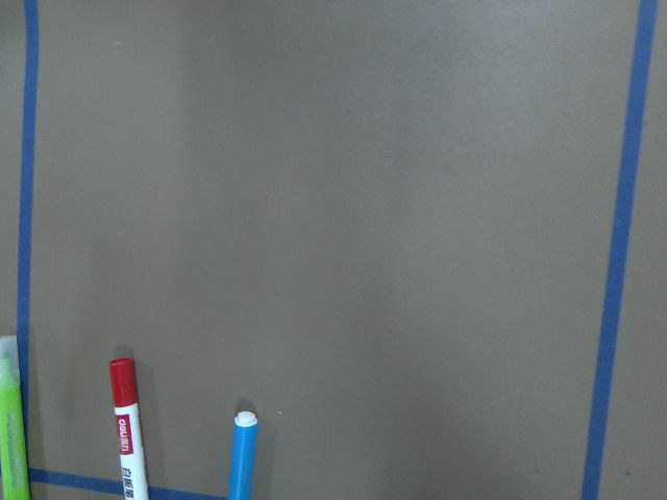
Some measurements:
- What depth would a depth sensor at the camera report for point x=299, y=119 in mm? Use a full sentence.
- From where the picture was taken, point x=299, y=119 is about 320 mm away.
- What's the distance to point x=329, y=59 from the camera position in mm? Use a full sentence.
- From where the picture was taken, point x=329, y=59 is about 316 mm away.
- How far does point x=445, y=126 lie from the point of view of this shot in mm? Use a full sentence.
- The distance from the camera to point x=445, y=126 is 307 mm.
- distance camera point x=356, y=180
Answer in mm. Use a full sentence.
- Point x=356, y=180 has a depth from the camera of 316 mm.
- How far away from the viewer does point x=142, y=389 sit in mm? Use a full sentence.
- The scene depth at point x=142, y=389 is 342 mm.
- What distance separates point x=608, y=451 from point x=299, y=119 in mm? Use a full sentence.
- A string stretched from point x=608, y=451 to point x=299, y=119 would measure 289 mm.
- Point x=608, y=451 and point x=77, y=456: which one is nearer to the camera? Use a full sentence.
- When point x=608, y=451 and point x=77, y=456 are compared by distance to the camera, the closer is point x=608, y=451.
